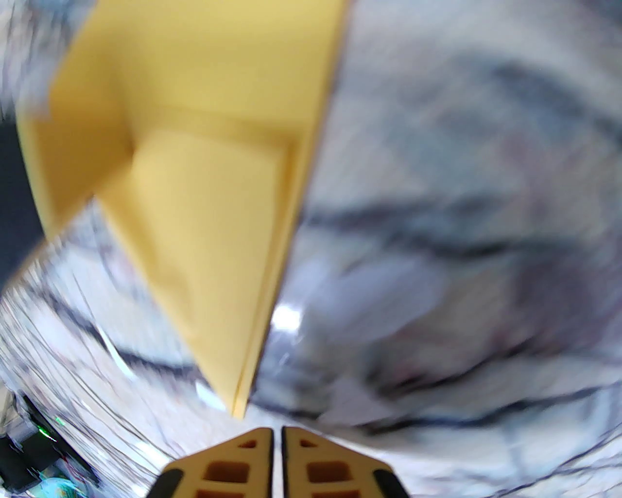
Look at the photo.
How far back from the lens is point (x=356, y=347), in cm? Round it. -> 8 centimetres or so.
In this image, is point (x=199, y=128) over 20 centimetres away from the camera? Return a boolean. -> false
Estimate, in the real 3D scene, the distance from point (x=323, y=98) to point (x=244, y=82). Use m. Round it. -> About 0.02 metres apart.
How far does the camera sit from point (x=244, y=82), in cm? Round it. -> I'd say 7 centimetres.
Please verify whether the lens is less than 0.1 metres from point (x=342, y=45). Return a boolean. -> true
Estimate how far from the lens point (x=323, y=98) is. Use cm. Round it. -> Close to 7 centimetres.
